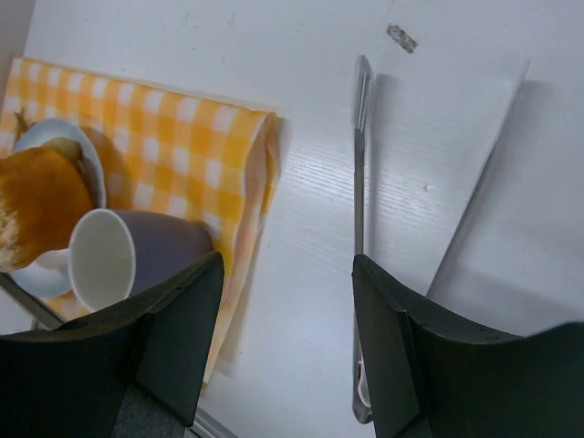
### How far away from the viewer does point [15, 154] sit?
I'd estimate 341 mm.

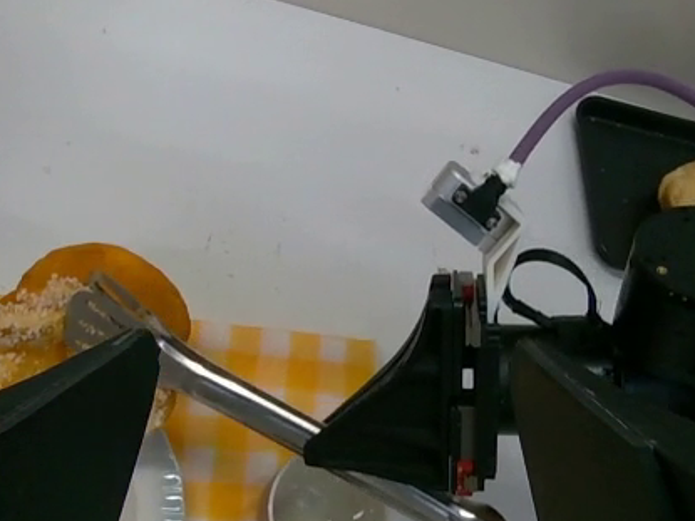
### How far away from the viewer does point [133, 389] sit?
I'd estimate 136 mm.

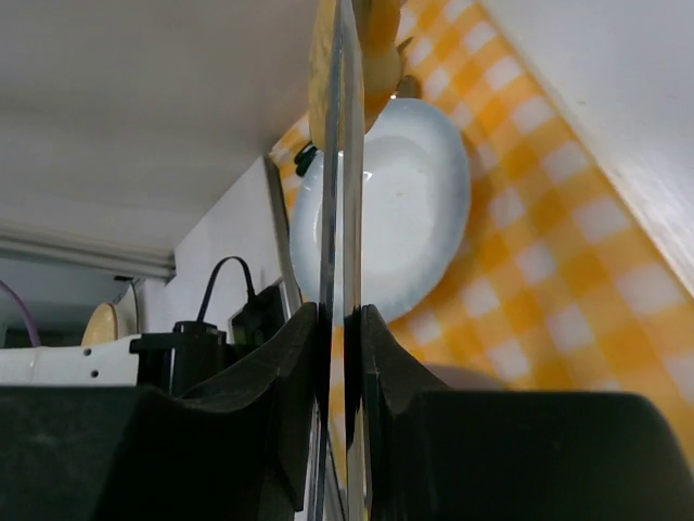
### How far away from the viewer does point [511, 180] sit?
I'd estimate 315 mm.

